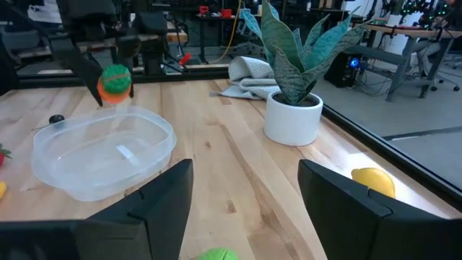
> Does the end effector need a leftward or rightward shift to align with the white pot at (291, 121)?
right
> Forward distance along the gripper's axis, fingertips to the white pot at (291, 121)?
11.0 inches
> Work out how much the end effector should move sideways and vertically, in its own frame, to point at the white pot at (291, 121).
3.6 inches to the right; 2.9 inches down
